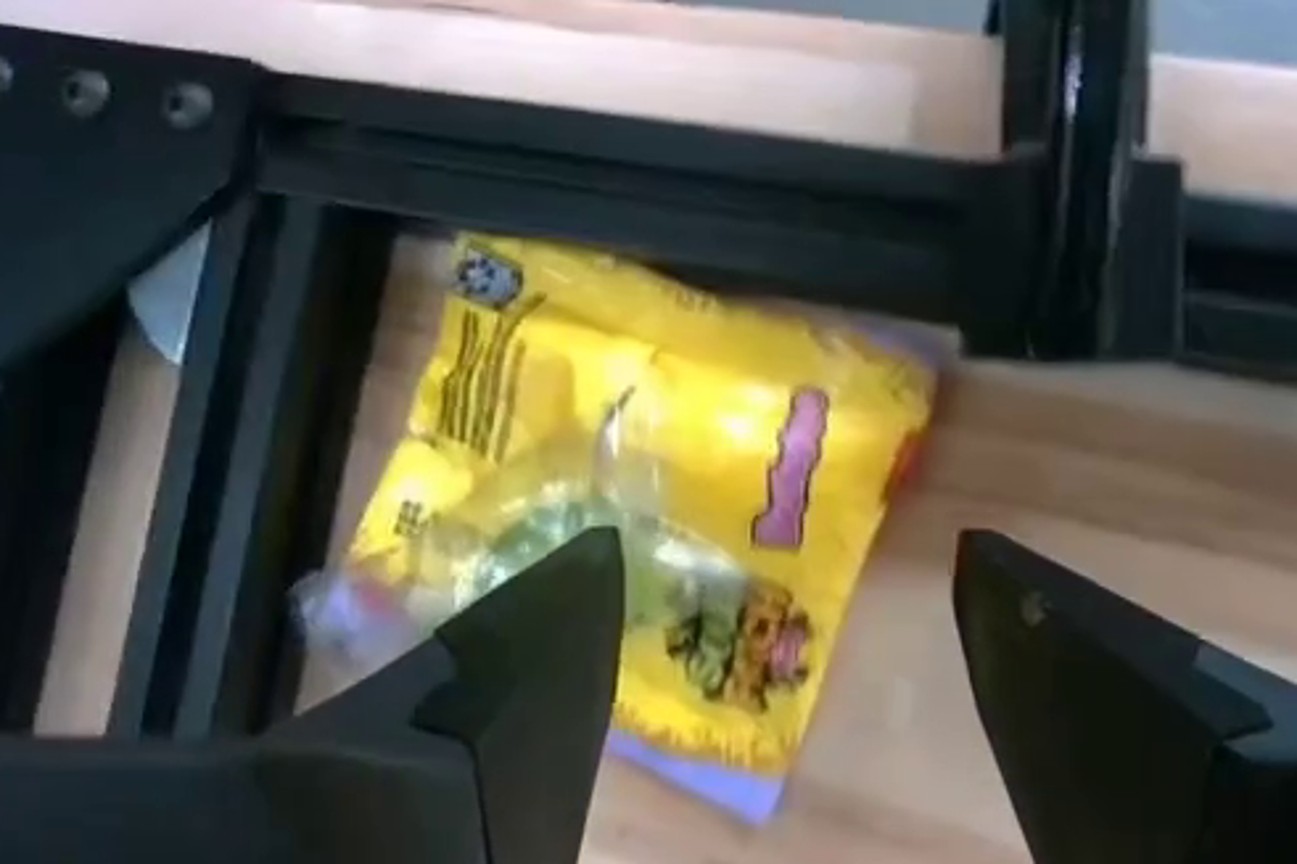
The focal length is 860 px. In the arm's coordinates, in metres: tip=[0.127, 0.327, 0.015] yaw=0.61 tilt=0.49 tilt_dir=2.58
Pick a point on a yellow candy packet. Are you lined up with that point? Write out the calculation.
Yellow candy packet: pixel (661, 495)
Going straight down, the gripper lands at: (812, 566)
Gap right in the image: about -0.023 m
Gap up in the image: about 0.011 m
Image right, in the arm's axes = (cos(yaw), sin(yaw)) = (cos(0.61), sin(0.61)) = (0.820, 0.573)
Image up, in the arm's axes = (-sin(yaw), cos(yaw)) = (-0.573, 0.820)
Move = gap right * image right + gap up * image up = -0.023 * (0.820, 0.573) + 0.011 * (-0.573, 0.820) = (-0.025, -0.004) m
Target = tip + move = (0.127, 0.327) + (-0.025, -0.004) = (0.102, 0.323) m
Length of the move = sqrt((-0.025)^2 + (-0.004)^2) = 0.025 m
Lined up (within 0.02 m)? 0.025 >= 0.02, so no
